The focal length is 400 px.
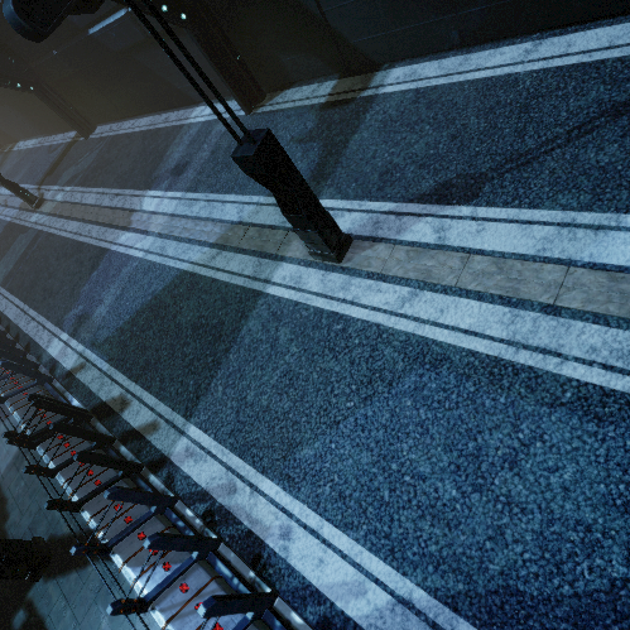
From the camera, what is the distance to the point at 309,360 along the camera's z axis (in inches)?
255

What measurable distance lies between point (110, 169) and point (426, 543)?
16.7 metres

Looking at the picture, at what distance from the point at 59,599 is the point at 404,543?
6387mm

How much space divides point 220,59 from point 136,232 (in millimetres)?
5149

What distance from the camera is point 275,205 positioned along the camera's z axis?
356 inches

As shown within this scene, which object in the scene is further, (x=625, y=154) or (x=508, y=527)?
(x=625, y=154)

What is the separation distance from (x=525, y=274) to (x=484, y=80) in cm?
429

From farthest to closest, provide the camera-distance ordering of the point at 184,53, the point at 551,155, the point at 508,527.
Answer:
the point at 551,155 > the point at 184,53 > the point at 508,527

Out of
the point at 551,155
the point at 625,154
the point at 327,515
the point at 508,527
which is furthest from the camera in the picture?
the point at 551,155

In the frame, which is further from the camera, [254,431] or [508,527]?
[254,431]

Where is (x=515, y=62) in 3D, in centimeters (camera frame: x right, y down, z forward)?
(346, -433, 744)

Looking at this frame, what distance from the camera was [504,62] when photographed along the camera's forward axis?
299 inches

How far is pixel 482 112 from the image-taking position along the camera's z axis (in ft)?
23.8

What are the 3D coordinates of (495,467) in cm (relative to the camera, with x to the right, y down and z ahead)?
(201, 172, 446)

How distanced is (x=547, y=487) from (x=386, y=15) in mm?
8888

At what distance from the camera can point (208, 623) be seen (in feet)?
15.1

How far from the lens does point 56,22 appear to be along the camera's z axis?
7.94 m

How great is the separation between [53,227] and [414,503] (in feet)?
56.6

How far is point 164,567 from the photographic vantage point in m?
5.29

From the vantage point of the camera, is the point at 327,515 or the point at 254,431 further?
the point at 254,431

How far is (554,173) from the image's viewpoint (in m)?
5.96

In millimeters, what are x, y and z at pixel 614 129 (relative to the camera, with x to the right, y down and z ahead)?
(4076, -2505, 5836)

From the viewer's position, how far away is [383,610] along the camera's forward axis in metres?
4.28
